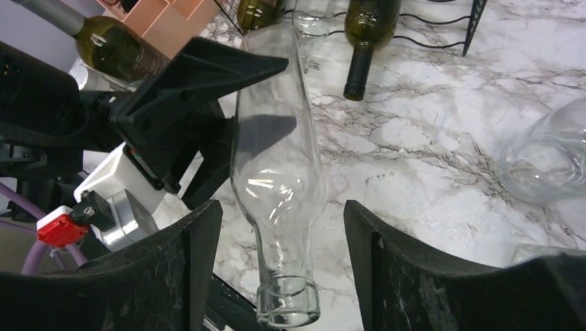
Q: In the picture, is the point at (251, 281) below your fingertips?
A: Yep.
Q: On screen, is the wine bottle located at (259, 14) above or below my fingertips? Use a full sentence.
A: In the camera image, the wine bottle located at (259, 14) is above the fingertips.
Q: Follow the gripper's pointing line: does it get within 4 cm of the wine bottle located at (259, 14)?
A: nope
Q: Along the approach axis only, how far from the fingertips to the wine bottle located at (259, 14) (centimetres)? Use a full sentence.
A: The gripper's remaining advance to be level with the wine bottle located at (259, 14) is 40.7 cm.
